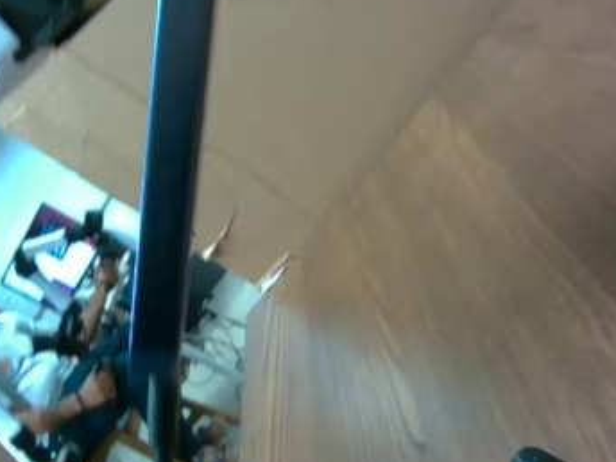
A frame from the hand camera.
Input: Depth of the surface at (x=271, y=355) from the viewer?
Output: 73.5 centimetres
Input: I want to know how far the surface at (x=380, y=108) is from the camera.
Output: 79.9 centimetres
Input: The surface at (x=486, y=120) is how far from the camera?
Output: 63.6 centimetres
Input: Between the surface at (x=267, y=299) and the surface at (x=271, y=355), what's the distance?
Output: 13.8 centimetres
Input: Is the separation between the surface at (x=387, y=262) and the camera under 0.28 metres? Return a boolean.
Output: false
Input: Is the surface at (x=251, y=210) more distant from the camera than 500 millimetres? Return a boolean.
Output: true
